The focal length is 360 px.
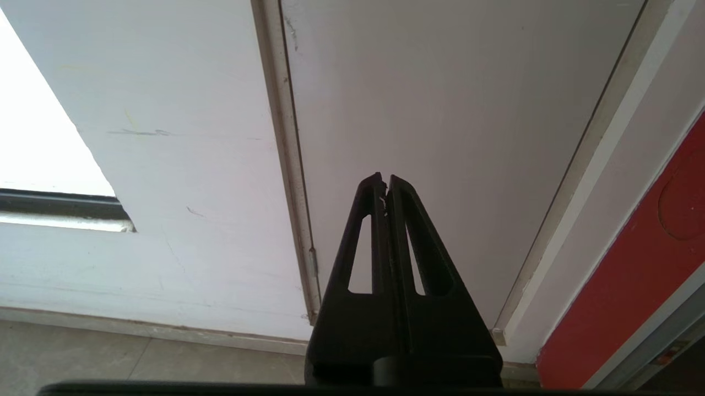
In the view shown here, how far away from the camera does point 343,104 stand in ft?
2.047

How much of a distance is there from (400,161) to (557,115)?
0.898 ft

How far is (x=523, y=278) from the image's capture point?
85.8cm

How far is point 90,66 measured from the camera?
59.9 cm

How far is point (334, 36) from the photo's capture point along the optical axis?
0.552 m

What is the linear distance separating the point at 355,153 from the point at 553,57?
1.163ft

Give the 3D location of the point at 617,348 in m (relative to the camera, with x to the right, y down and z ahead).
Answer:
(0.492, 0.275, 0.661)

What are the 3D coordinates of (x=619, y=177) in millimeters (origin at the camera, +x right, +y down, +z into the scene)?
(457, -42, 610)

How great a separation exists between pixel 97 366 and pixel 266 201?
0.938m

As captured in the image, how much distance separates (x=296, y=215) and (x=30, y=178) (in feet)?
2.346

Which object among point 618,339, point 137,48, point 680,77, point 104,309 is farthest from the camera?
point 104,309

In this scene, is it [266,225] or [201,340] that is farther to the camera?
[201,340]

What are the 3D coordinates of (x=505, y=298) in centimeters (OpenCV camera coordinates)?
(39.2, 24.9, 91.9)

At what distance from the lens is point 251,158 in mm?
685

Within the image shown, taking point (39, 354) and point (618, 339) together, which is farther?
point (39, 354)

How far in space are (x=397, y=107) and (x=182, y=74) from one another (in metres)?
0.362

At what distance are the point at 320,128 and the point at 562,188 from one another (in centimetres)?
47.3

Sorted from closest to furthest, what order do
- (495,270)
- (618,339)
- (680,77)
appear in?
(680,77)
(618,339)
(495,270)

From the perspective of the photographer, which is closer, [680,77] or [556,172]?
[680,77]

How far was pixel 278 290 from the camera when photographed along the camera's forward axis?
0.965m

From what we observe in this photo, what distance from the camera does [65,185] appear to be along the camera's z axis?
913 mm

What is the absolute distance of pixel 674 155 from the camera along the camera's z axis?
0.563 m

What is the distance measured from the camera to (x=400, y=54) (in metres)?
0.557
